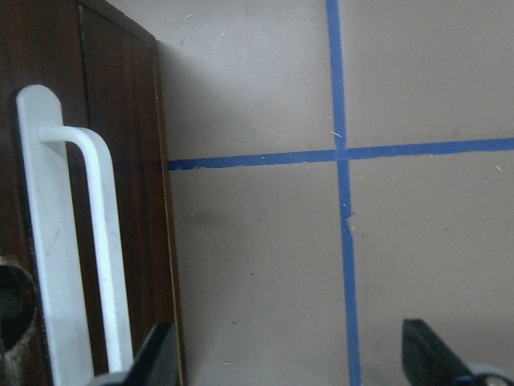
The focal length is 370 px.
After going 0.05 metres forward, am I still short of the white handle @ <45, 136>? No
lateral offset of the white handle @ <45, 136> from the gripper fingers? Left 0.117 metres
